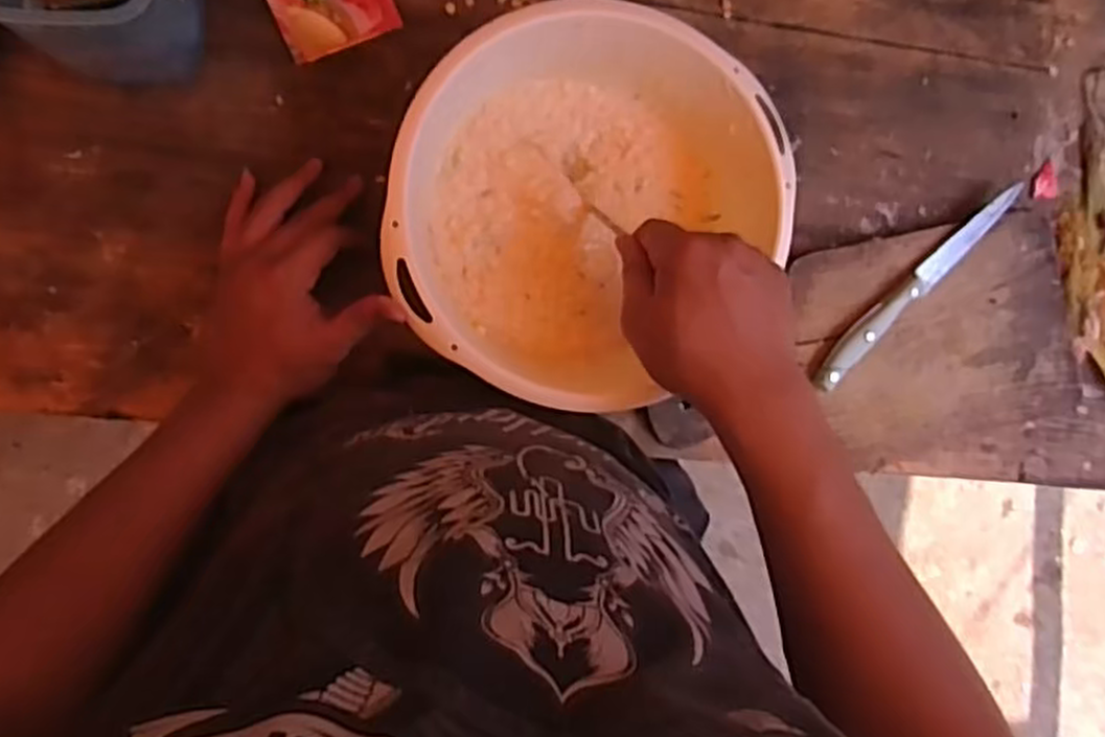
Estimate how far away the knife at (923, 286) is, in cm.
61.5
